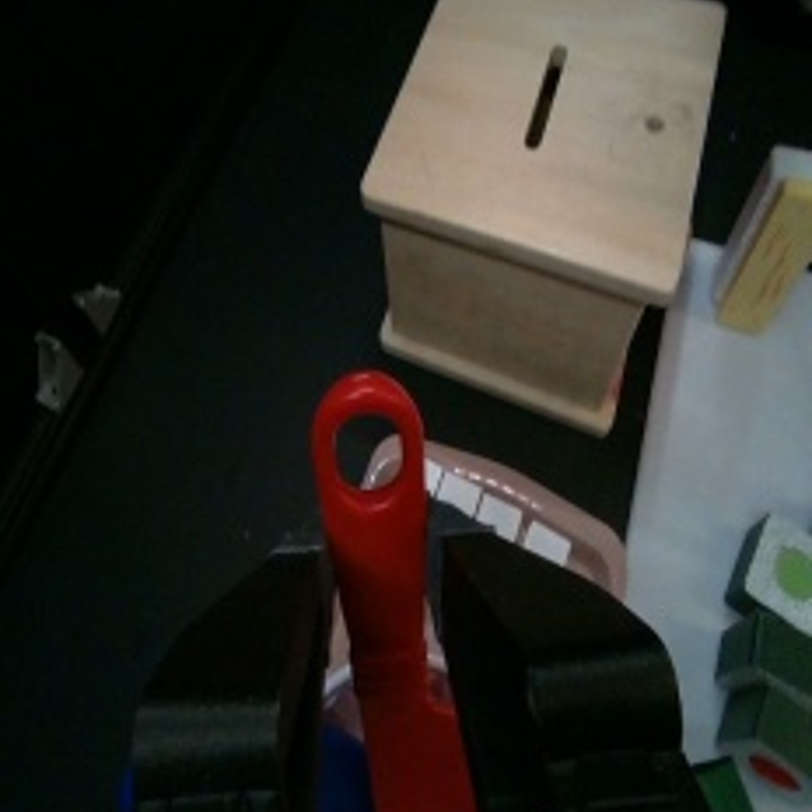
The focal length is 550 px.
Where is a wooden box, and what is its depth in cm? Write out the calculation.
Position in the image: (530, 180)
Endpoints: (393, 116), (686, 230)
Size in the image = sqrt((686 - 393)^2 + (230 - 116)^2) = 314 px
Actual size ≈ 13.9 cm
Distance = focal length * actual size / size in the image = 550 * 13.9 / 314 = 24.3 cm
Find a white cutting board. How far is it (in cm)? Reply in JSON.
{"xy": [729, 425], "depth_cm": 30.2}
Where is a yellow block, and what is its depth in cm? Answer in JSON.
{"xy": [778, 253], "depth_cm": 28.2}
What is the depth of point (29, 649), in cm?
31.3
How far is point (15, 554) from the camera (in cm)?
33.1
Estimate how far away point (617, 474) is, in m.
0.303
